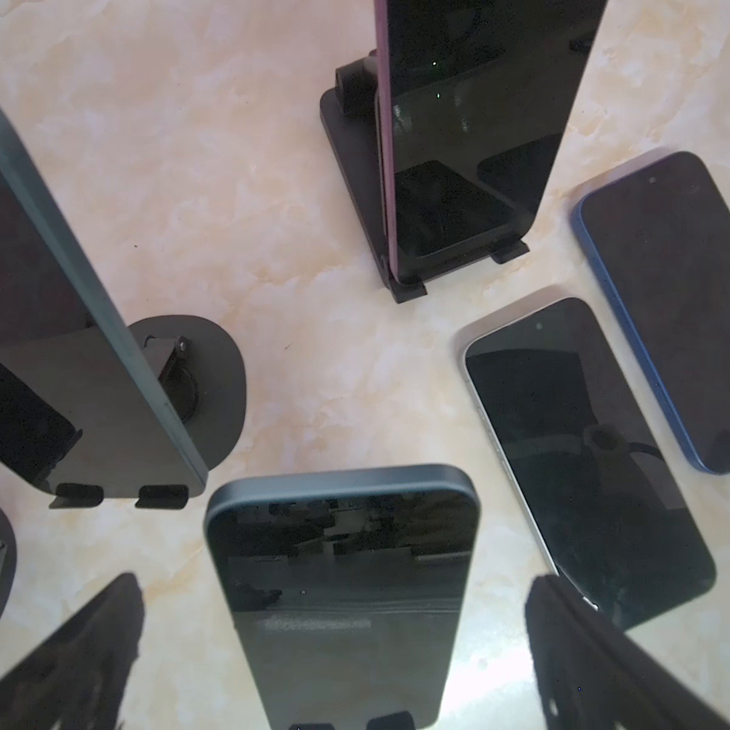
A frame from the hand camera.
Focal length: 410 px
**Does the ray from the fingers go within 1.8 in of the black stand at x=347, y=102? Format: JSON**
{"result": false}

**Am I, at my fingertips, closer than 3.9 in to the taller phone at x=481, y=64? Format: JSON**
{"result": false}

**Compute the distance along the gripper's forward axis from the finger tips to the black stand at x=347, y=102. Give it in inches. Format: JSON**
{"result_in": 7.7}

